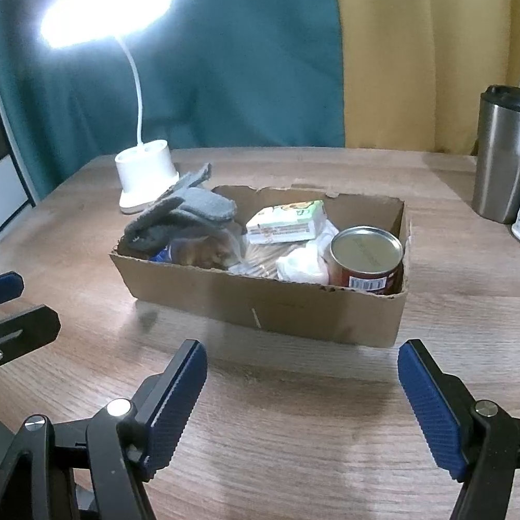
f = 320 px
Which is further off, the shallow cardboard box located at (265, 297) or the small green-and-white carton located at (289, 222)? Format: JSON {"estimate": "small green-and-white carton"}
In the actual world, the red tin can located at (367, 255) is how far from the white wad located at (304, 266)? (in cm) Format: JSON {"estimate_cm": 5.2}
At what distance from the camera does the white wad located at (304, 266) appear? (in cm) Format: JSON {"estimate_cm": 25.5}
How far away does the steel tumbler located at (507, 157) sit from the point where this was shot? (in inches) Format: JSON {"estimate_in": 11.8}
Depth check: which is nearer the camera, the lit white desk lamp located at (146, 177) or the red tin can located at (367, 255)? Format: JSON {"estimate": "red tin can"}
